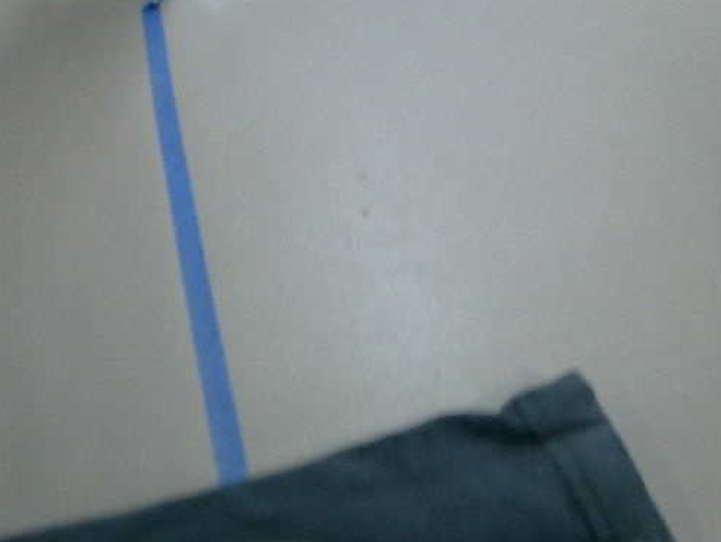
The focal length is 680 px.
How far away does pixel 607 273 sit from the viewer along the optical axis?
27.7cm

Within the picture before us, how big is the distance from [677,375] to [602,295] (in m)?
0.041

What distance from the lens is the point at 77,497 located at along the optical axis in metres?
0.211

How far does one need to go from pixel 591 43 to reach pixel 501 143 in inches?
3.84

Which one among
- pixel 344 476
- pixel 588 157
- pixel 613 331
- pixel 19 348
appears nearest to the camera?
pixel 344 476

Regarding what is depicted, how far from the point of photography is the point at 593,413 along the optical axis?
9.13 inches

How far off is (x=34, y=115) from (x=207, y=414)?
17.4 centimetres

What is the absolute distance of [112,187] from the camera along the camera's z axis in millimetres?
288

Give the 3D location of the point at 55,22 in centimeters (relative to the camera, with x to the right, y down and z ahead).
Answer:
(-15.6, -12.7, 35.0)

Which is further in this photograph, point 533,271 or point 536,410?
point 533,271

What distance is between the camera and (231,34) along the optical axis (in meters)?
0.354

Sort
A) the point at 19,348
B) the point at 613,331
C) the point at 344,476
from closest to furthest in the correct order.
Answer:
the point at 344,476
the point at 19,348
the point at 613,331

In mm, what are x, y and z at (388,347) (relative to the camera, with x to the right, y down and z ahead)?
(10, 28, 251)

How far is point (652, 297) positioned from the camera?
271mm

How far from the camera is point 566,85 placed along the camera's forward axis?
34.6 cm

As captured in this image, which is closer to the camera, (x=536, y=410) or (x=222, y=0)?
(x=536, y=410)

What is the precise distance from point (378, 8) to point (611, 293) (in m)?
0.204

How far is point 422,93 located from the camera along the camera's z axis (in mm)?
336

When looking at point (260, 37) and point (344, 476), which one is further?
point (260, 37)

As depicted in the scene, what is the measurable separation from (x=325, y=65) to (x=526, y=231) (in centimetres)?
13.5

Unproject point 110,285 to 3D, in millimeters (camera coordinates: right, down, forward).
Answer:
(-96, 6, 259)

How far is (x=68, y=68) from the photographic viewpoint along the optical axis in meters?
0.331

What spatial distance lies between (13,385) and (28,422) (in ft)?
0.052
